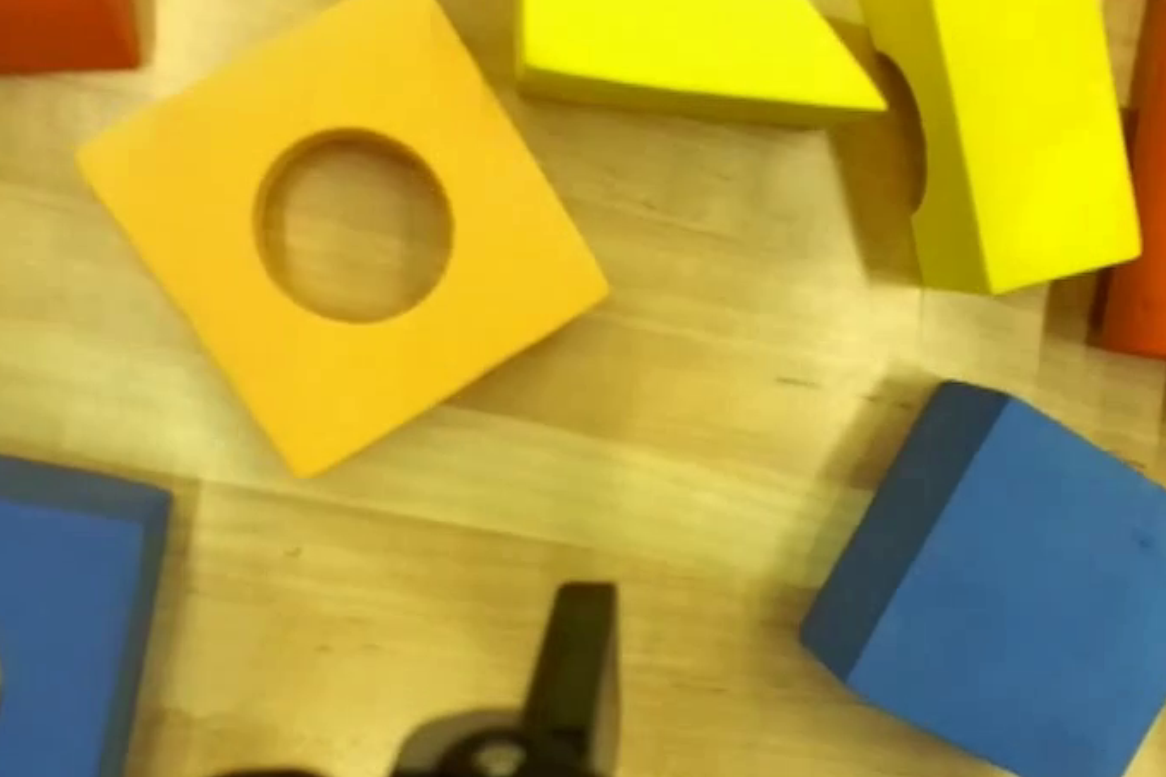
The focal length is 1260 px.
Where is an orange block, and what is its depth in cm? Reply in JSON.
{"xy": [369, 74], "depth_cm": 24.7}
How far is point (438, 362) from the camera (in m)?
0.26
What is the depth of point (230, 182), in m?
0.24
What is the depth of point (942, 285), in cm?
29.7
